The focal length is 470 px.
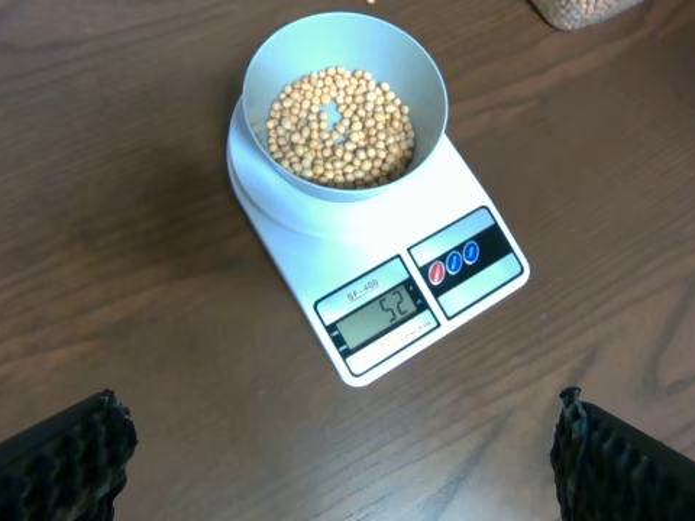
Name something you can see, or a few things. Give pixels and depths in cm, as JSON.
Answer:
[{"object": "scale", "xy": [474, 183], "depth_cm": 33.2}]

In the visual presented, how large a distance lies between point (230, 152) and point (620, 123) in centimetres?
31.4

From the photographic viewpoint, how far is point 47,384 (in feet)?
0.952

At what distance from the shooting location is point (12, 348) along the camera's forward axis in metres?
0.294

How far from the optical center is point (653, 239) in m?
0.360

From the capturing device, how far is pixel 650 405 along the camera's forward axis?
0.324m

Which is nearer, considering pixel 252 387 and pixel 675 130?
pixel 252 387

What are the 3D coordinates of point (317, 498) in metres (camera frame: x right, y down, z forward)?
(-0.018, 0.147, 0.288)

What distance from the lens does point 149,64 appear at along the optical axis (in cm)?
35.7

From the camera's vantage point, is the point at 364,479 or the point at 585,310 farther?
the point at 585,310

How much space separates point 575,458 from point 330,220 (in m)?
0.223

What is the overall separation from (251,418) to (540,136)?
303mm

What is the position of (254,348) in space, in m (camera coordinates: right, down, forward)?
(-0.061, 0.058, 0.309)

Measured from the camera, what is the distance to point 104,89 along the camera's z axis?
0.348 metres

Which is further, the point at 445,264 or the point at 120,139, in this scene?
the point at 120,139

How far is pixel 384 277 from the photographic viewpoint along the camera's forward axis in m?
0.309

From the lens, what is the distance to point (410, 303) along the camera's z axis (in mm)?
310

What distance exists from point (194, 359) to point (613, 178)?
1.120ft
